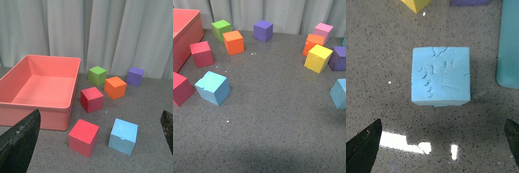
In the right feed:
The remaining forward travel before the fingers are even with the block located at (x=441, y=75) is 6 centimeters.
